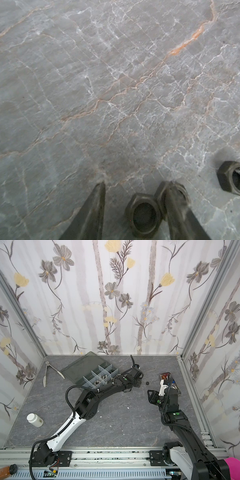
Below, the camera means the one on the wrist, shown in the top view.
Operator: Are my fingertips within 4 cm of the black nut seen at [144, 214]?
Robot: yes
